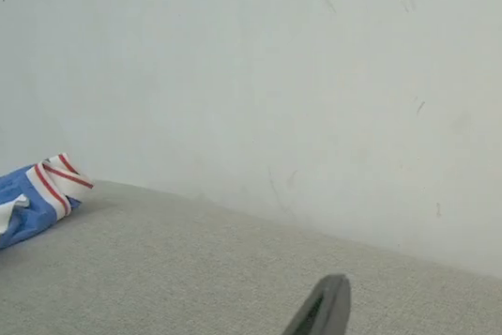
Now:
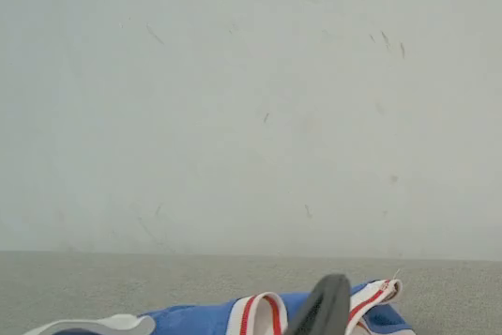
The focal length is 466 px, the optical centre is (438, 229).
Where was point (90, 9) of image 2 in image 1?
out of view
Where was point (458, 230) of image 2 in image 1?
out of view
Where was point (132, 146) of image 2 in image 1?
[280, 110]
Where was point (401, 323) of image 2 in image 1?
out of view
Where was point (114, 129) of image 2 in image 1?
[267, 90]
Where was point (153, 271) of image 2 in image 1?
[284, 247]
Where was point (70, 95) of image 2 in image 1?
[233, 48]
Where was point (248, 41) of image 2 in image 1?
[421, 24]
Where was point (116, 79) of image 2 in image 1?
[280, 40]
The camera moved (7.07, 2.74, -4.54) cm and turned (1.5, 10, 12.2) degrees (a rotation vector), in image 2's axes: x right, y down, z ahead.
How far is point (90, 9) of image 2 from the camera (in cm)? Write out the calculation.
In image 1: out of view, so can't triangulate
Depth by eye ≈ 53.8 cm
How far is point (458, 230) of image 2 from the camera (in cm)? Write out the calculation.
In image 1: out of view, so can't triangulate
Depth by eye ≈ 60.9 cm
